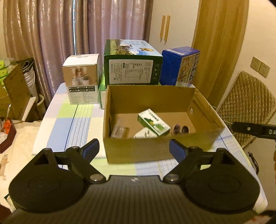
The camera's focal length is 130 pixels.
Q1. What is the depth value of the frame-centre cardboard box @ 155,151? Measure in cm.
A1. about 31.6 cm

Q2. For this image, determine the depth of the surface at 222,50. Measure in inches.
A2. about 26.3 in

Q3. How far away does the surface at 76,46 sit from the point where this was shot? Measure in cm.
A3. about 116.4 cm

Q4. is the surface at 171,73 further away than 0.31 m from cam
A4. yes

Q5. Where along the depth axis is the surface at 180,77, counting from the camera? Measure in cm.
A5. about 52.6 cm

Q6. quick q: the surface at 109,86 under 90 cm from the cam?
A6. yes

